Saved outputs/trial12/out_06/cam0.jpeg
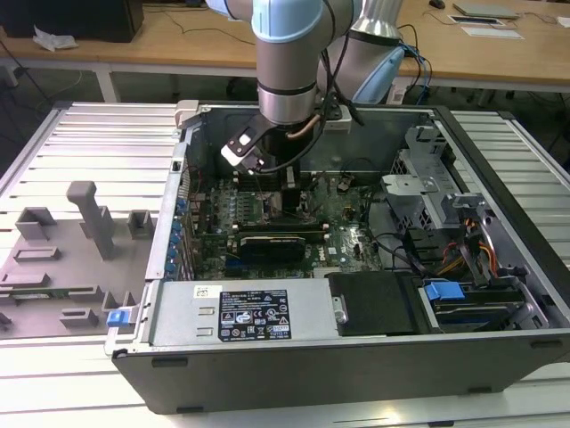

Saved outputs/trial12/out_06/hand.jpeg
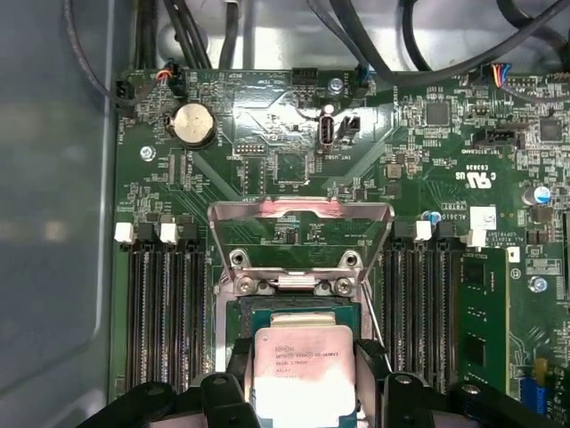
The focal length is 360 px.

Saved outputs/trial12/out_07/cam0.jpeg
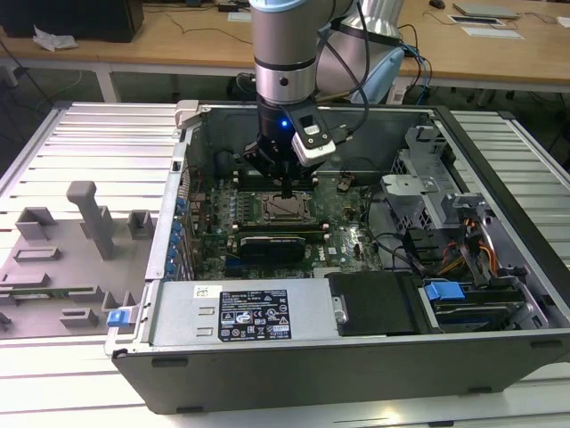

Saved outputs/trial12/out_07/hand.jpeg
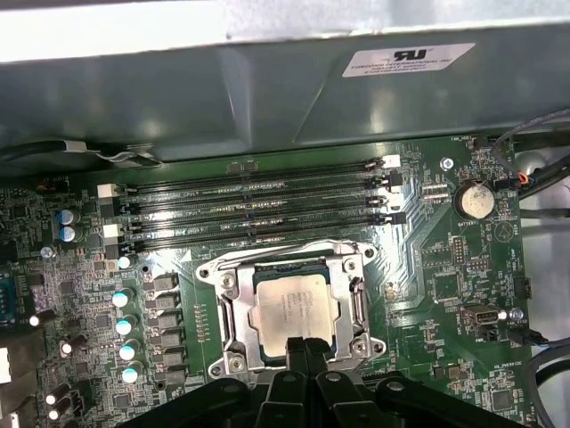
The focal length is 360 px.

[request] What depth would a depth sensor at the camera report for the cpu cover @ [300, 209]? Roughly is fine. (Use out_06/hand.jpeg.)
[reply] 18 centimeters from the camera.
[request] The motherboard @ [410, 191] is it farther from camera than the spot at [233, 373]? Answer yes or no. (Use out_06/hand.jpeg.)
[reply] yes
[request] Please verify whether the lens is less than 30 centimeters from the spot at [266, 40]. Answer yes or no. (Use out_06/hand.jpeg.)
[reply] yes
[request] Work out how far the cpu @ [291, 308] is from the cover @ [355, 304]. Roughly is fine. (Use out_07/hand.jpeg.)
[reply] Approximately 4 centimeters.
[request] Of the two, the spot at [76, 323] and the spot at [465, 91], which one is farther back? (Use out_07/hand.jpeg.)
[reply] The spot at [76, 323] is the farther one.
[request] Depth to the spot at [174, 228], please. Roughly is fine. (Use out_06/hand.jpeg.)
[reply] The spot at [174, 228] sits about 16 centimeters away.
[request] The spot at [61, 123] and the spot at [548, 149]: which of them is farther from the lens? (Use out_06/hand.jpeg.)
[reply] The spot at [548, 149] is more distant.
